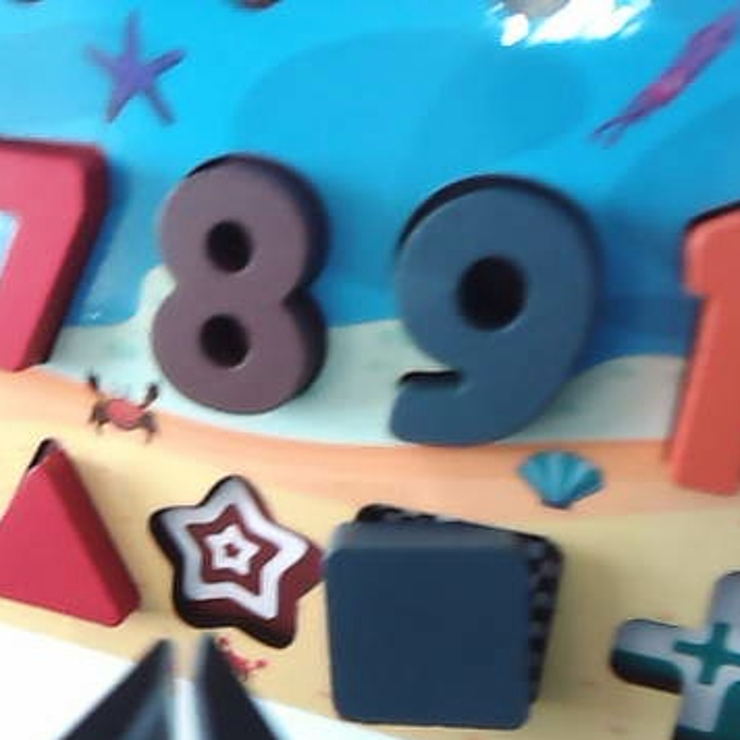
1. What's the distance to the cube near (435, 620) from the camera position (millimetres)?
I'd say 148 mm.
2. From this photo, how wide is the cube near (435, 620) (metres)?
I'd put it at 0.037 m.
